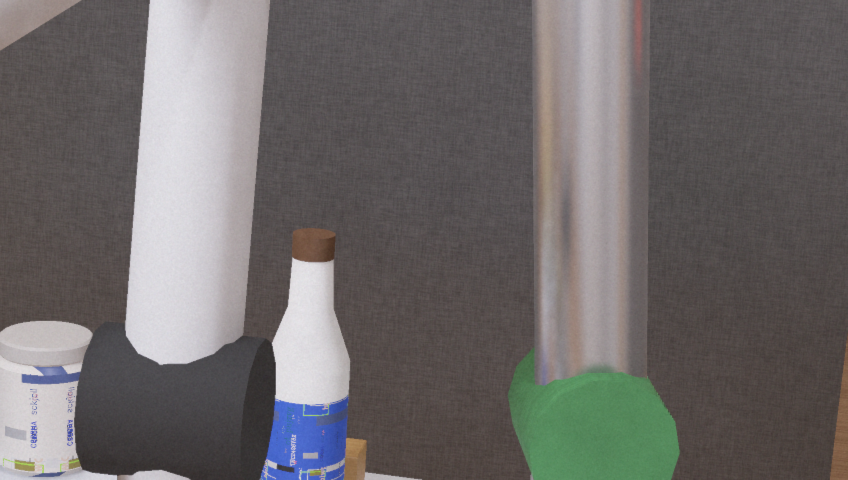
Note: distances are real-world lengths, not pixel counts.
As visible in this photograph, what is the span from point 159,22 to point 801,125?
2.779ft

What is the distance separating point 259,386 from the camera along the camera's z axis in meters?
1.100

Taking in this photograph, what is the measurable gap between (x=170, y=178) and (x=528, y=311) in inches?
32.57

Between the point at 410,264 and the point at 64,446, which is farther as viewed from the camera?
the point at 410,264

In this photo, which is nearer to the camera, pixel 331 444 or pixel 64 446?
pixel 331 444

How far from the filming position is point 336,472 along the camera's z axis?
1.379 meters

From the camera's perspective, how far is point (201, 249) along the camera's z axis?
1073 millimetres

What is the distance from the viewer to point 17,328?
1509 millimetres

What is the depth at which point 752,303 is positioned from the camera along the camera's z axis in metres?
1.811

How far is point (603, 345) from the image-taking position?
1268mm

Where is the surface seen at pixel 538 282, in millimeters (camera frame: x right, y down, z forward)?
(76, 28, 1283)

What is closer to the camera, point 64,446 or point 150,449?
point 150,449

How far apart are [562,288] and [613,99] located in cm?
13.0

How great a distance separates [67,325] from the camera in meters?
1.525

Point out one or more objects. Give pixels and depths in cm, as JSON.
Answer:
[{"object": "jar", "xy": [40, 396], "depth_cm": 147.1}]

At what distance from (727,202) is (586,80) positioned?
0.602 m

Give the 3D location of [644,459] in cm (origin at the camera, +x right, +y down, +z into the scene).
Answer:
(14.6, 14.5, 127.3)

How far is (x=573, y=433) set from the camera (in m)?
1.264
